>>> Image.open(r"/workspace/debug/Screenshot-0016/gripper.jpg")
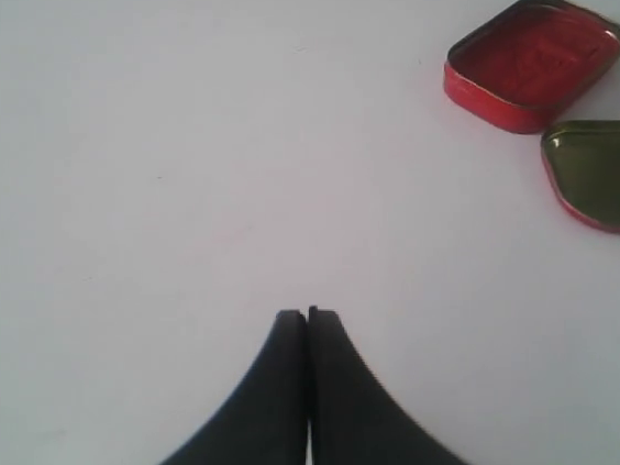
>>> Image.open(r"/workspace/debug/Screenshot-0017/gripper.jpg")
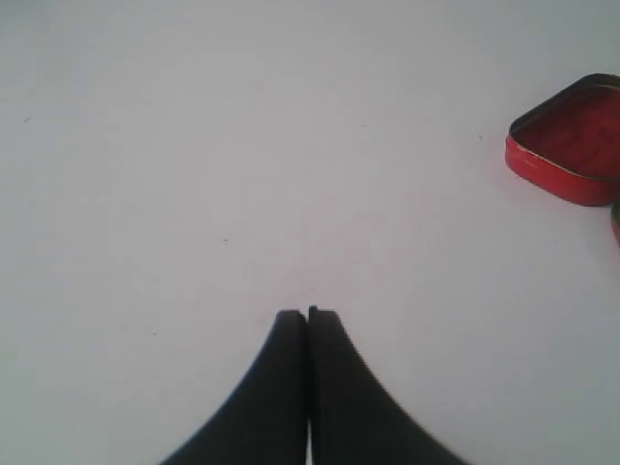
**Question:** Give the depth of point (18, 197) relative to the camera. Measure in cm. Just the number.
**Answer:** 36.3

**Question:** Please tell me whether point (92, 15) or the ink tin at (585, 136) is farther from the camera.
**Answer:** point (92, 15)

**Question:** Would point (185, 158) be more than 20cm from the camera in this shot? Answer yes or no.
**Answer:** Yes.

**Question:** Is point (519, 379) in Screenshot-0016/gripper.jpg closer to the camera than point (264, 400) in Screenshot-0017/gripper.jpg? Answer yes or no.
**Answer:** No.

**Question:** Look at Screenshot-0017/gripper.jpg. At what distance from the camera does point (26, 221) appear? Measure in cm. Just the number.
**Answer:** 34.5

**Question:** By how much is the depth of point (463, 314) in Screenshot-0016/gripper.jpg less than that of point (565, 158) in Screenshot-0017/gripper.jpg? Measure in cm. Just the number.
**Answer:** 8.4

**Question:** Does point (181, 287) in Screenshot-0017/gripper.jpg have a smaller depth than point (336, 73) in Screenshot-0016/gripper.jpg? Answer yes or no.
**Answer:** Yes.

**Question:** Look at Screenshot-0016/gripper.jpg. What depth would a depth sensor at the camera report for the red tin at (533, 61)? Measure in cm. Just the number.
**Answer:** 36.0

